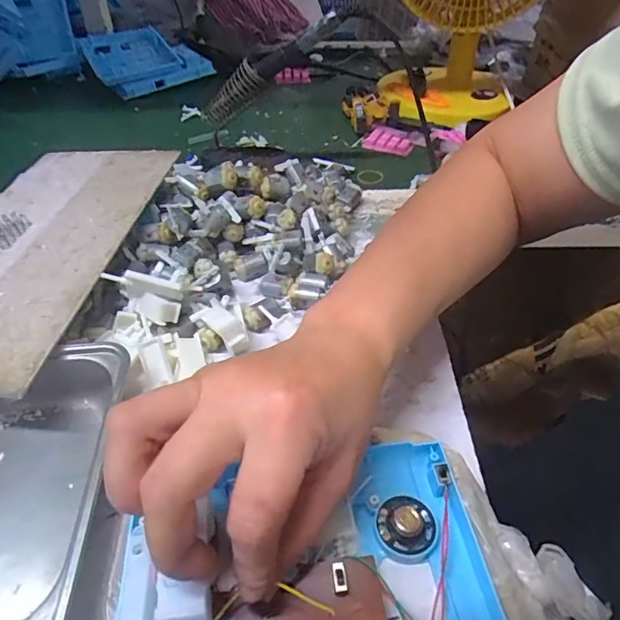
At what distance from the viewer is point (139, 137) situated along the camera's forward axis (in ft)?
2.495

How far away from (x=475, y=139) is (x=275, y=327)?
0.200 m

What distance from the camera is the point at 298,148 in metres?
0.638

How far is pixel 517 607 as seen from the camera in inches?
8.31

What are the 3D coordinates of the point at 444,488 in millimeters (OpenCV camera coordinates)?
(68, 91, 243)

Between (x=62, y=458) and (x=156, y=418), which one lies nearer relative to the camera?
(x=156, y=418)

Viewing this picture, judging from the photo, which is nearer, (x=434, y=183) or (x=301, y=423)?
(x=301, y=423)

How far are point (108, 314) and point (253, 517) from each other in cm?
26.9

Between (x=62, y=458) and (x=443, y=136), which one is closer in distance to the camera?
(x=62, y=458)

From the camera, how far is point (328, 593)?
0.210 metres

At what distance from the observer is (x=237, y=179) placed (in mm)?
446

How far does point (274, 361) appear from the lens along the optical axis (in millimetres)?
201

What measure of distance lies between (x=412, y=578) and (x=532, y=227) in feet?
0.812

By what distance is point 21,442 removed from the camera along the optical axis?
309 mm

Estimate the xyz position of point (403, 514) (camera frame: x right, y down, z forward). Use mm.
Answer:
(45, 100, 234)

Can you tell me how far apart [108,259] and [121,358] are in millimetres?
98

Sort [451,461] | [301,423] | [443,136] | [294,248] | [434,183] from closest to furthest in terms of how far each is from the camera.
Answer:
[301,423] < [451,461] < [434,183] < [294,248] < [443,136]

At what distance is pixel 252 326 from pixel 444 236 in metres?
0.160

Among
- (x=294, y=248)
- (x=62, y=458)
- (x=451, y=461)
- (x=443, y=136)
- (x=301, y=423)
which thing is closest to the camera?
(x=301, y=423)

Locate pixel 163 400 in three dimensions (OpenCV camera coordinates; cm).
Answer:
(-5.7, 3.5, 18.5)

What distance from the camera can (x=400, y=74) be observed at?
720mm

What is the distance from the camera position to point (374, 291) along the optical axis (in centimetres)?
26.3

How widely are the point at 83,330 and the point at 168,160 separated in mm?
204
